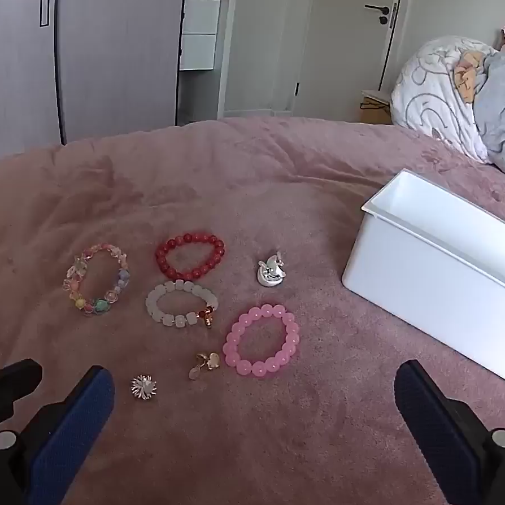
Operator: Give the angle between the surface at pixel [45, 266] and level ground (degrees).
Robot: 0 deg
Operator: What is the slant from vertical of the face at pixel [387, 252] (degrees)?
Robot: 3 deg
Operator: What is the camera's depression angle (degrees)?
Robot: 40 deg
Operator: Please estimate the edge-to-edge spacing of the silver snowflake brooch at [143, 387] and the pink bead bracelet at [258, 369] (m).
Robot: 0.06 metres
